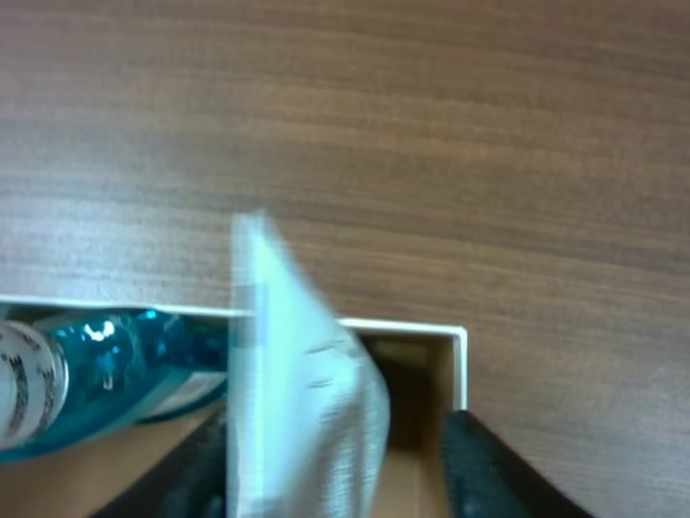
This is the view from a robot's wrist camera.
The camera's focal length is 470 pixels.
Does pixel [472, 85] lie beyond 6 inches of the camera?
Yes.
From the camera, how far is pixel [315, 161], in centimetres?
29.5 centimetres.
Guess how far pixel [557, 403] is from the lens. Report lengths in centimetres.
25.7 centimetres.
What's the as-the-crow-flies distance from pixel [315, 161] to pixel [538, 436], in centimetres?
20.6 centimetres.
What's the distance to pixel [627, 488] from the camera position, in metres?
0.246 metres.
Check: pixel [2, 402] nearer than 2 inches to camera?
No.
